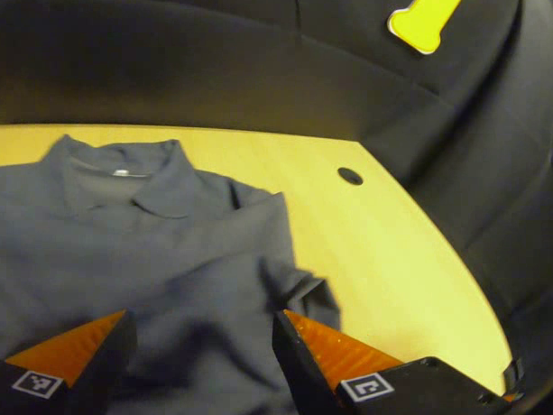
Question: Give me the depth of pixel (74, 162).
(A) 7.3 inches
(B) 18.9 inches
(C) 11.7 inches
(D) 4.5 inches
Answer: C

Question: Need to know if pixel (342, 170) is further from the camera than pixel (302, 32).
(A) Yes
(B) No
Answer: A

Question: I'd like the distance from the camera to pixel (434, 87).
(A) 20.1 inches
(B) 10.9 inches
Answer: A

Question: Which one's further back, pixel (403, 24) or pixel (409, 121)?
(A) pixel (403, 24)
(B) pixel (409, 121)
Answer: B

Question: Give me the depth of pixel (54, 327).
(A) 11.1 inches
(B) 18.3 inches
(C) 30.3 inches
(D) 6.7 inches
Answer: D

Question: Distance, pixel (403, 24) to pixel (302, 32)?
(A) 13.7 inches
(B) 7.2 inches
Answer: B

